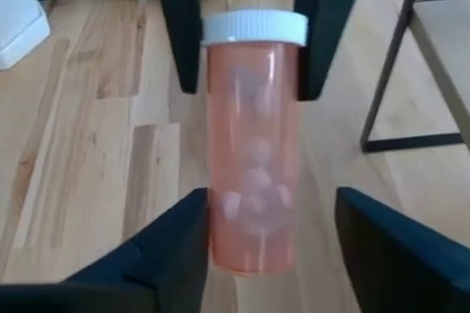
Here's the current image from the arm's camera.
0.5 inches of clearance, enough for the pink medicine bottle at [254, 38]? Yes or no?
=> no
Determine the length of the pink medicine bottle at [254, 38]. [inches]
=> 2.5 inches
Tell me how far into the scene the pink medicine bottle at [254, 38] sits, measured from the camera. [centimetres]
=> 9.0 centimetres
